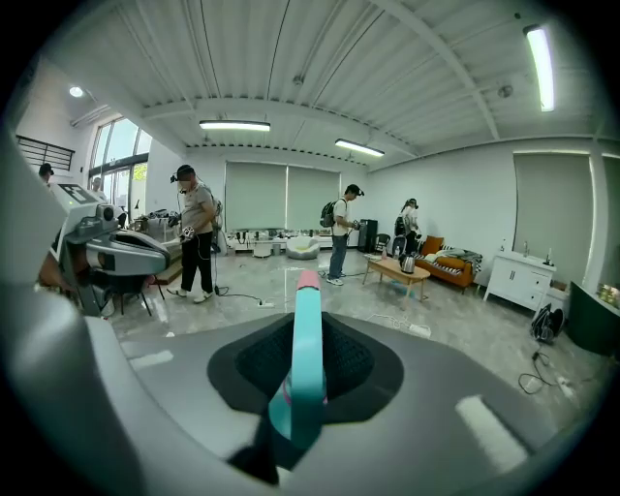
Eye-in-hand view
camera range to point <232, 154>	338 cm.
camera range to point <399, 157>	327 cm.
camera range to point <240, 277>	239 cm.
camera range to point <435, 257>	229 cm.
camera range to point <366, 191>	475 cm.
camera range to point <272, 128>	257 cm.
